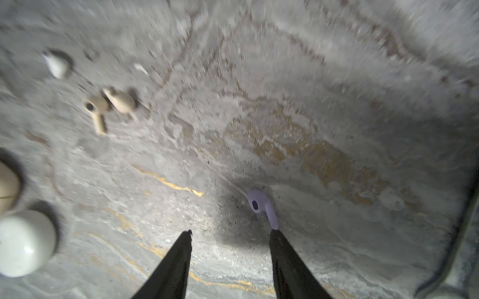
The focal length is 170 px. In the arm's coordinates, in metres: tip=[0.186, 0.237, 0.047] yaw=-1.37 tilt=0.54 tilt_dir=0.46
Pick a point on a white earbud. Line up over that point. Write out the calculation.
White earbud: pixel (55, 66)
Spot straight below the gripper: (236, 215)
Gap right in the picture ≈ -0.155 m
Gap up in the picture ≈ 0.117 m
Picture right, in the arm's axes = (cos(yaw), sin(yaw)) = (cos(-1.37), sin(-1.37)) = (0.199, -0.980)
Picture up, in the arm's axes = (-sin(yaw), cos(yaw)) = (0.980, 0.199)
Move = gap right × picture right + gap up × picture up = -0.155 × (0.199, -0.980) + 0.117 × (0.980, 0.199) = (0.084, 0.175) m
Target = tip + move = (0.186, 0.237) + (0.084, 0.175) = (0.270, 0.412) m
Distance to move = √(0.084² + 0.175²) = 0.194 m
Lined up before moving (within 0.02 m)? 0.194 ≥ 0.02, so no
